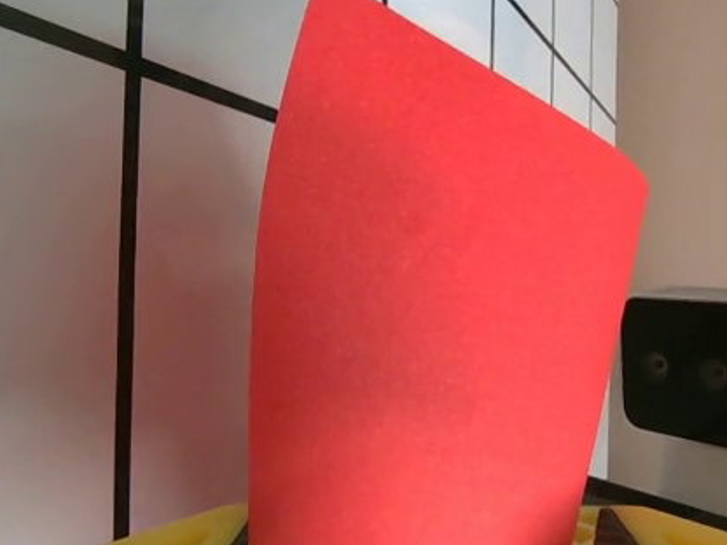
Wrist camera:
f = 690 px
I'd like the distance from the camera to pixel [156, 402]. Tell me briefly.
That's 5.9 in.
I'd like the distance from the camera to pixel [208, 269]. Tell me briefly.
That's 6.4 in.
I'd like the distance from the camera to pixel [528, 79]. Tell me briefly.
That's 14.3 in.
